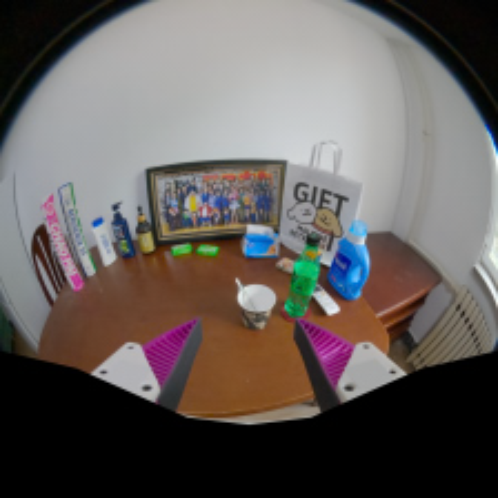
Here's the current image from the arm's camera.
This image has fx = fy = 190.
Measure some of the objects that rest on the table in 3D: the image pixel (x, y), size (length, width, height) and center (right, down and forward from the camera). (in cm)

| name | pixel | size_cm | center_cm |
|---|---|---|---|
| paper cup | [256, 303] | [9.3, 9.1, 9.1] | [1.9, 15.8, 48.8] |

